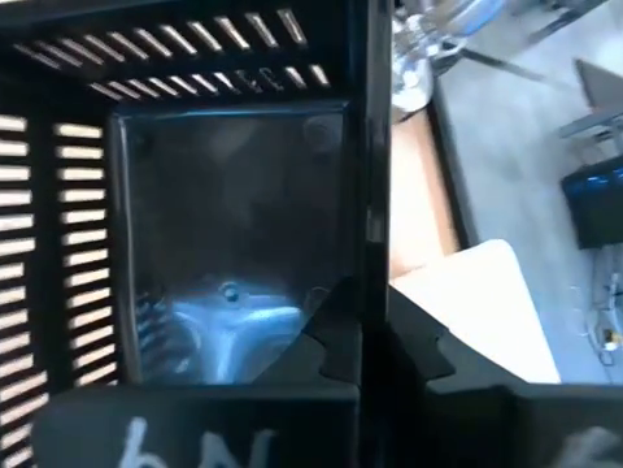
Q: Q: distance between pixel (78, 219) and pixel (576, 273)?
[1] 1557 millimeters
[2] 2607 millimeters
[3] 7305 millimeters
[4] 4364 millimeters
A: 2
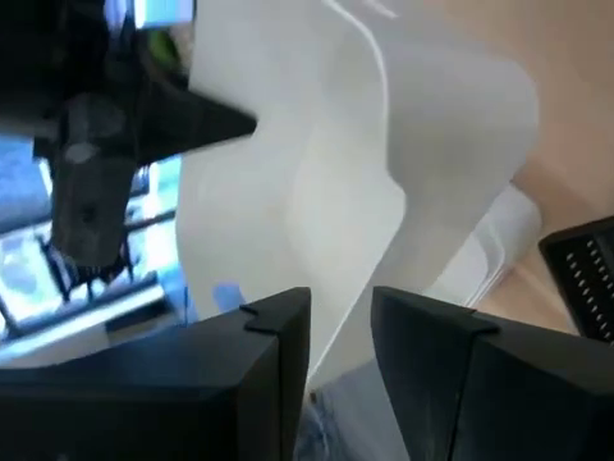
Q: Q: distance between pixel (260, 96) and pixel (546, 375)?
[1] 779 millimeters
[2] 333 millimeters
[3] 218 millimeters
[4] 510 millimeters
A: 3
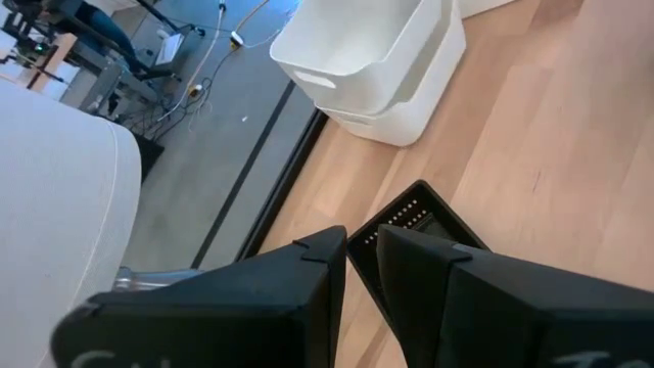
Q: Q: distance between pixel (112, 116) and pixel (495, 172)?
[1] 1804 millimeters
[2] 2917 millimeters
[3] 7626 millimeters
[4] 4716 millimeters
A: 2
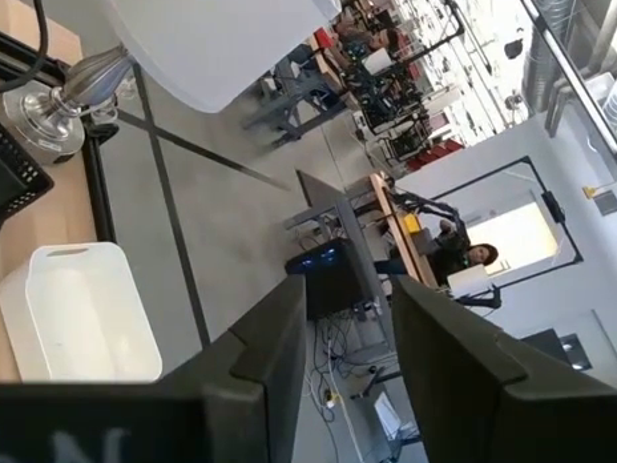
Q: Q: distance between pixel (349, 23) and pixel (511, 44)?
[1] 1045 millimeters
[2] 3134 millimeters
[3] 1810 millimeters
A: 3
